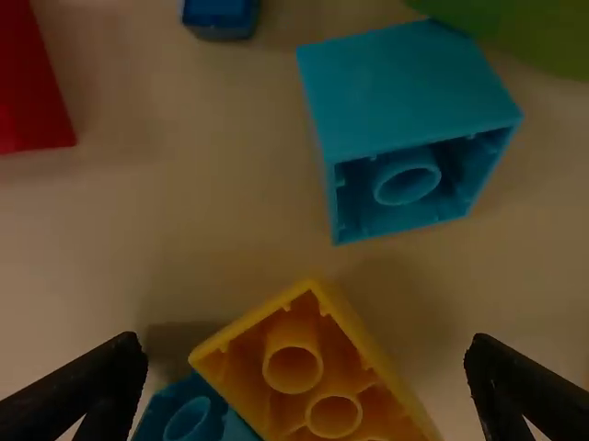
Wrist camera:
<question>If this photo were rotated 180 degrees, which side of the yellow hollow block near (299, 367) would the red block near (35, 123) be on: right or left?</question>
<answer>right</answer>
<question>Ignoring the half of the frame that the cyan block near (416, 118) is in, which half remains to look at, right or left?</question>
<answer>left</answer>
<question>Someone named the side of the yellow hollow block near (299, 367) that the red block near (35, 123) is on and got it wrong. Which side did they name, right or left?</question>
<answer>right</answer>
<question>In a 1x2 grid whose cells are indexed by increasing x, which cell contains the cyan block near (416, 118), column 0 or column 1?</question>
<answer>column 1</answer>
